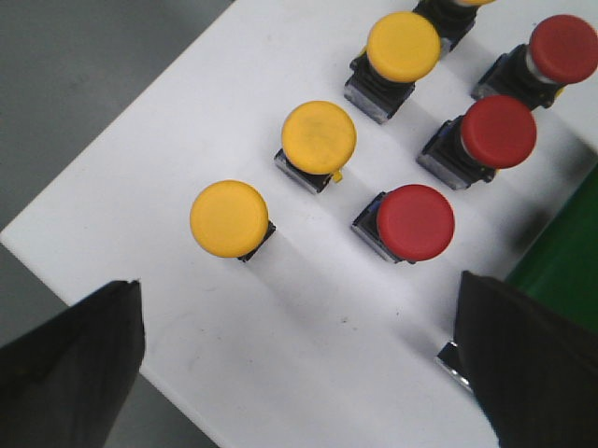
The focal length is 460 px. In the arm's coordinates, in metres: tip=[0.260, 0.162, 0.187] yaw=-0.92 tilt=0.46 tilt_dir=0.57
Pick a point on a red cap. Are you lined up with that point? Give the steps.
Red cap: pixel (416, 218)
Going straight down, the gripper lands at: (280, 283)
Gap right in the image: about 0.065 m
Gap up in the image: about 0.039 m
Image right, in the arm's axes = (cos(yaw), sin(yaw)) = (cos(-0.92), sin(-0.92)) = (0.606, -0.796)
Image up, in the arm's axes = (-sin(yaw), cos(yaw)) = (0.796, 0.606)
Move = gap right * image right + gap up * image up = 0.065 * (0.606, -0.796) + 0.039 * (0.796, 0.606) = (0.070, -0.028) m
Target = tip + move = (0.260, 0.162) + (0.070, -0.028) = (0.330, 0.134) m
Length of the move = sqrt(0.070^2 + (-0.028)^2) = 0.075 m
Lined up (within 0.02 m)? 0.075 >= 0.02, so no
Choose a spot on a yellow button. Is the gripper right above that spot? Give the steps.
Yellow button: pixel (229, 212)
Going straight down, the gripper lands at: (280, 283)
Gap right in the image: about -0.028 m
Gap up in the image: about 0.039 m
Image right, in the arm's axes = (cos(yaw), sin(yaw)) = (cos(-0.92), sin(-0.92)) = (0.606, -0.796)
Image up, in the arm's axes = (-sin(yaw), cos(yaw)) = (0.796, 0.606)
Move = gap right * image right + gap up * image up = -0.028 * (0.606, -0.796) + 0.039 * (0.796, 0.606) = (0.014, 0.046) m
Target = tip + move = (0.260, 0.162) + (0.014, 0.046) = (0.274, 0.208) m
Length of the move = sqrt(0.014^2 + 0.046^2) = 0.048 m
Lined up (within 0.02 m)? 0.048 >= 0.02, so no
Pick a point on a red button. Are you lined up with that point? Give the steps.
Red button: pixel (497, 125)
Going straight down, the gripper lands at: (280, 283)
Gap right in the image: about 0.106 m
Gap up in the image: about 0.088 m
Image right, in the arm's axes = (cos(yaw), sin(yaw)) = (cos(-0.92), sin(-0.92)) = (0.606, -0.796)
Image up, in the arm's axes = (-sin(yaw), cos(yaw)) = (0.796, 0.606)
Move = gap right * image right + gap up * image up = 0.106 * (0.606, -0.796) + 0.088 * (0.796, 0.606) = (0.134, -0.031) m
Target = tip + move = (0.260, 0.162) + (0.134, -0.031) = (0.394, 0.131) m
Length of the move = sqrt(0.134^2 + (-0.031)^2) = 0.138 m
Lined up (within 0.02 m)? 0.138 >= 0.02, so no
